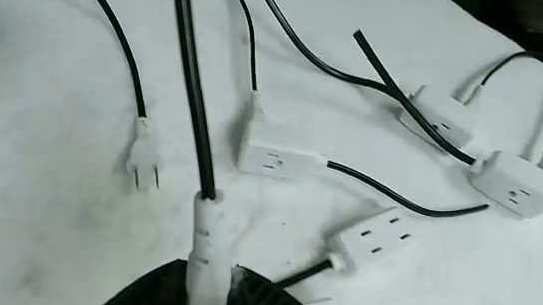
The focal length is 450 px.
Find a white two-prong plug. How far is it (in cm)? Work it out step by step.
Location: (144, 160)
Edges: (129, 154), (159, 154)
Apparent span = 159 - 129 = 30 px
Real span: about 1.9 cm
Distance from the camera = focal length * real span / apparent span = 450 * 1.9 / 30 = 28.5 cm
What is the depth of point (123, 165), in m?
0.298
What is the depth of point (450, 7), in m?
0.405
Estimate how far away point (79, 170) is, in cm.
29.2
